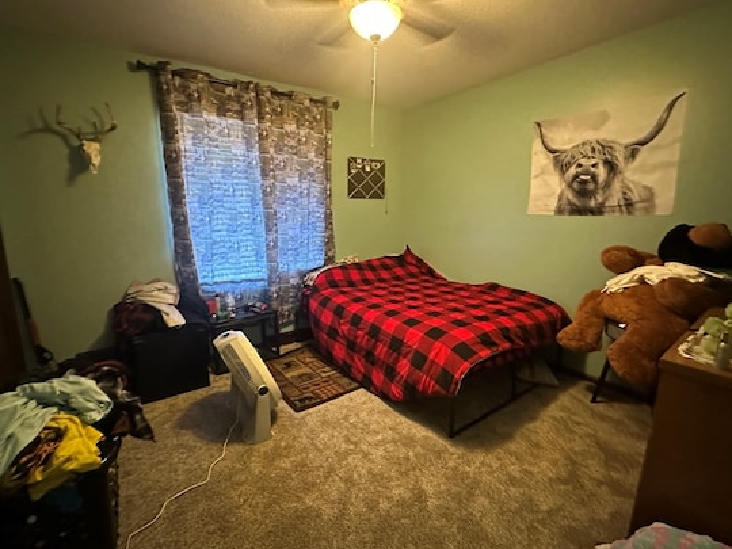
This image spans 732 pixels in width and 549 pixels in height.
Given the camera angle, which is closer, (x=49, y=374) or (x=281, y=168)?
(x=49, y=374)

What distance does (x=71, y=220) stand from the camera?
90.8 inches

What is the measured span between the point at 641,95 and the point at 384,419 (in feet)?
8.80

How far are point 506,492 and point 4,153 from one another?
3492 millimetres

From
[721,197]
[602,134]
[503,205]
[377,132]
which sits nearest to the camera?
[721,197]

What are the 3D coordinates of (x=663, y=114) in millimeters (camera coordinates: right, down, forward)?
(1870, -1008, 2147)

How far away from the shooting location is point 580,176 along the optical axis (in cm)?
253

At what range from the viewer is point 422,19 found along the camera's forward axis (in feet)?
6.45

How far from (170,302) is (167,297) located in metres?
0.05

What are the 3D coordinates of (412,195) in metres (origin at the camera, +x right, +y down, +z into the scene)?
(0.53, -0.91, 3.88)

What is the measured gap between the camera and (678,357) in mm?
1159

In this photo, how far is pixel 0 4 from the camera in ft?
5.87

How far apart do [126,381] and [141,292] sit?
0.65 meters

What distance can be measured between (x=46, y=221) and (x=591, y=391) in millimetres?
4021

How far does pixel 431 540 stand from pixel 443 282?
7.87 feet

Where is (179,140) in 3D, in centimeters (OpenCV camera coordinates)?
(-143, -102, 252)

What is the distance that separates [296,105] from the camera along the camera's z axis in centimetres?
303

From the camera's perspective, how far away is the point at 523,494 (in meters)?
1.58

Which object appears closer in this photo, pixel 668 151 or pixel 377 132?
pixel 668 151

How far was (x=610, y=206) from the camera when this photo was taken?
7.91 feet

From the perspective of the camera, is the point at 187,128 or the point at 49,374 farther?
the point at 187,128

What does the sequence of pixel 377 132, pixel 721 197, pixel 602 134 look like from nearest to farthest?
pixel 721 197 → pixel 602 134 → pixel 377 132

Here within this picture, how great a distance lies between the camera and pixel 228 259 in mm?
2914
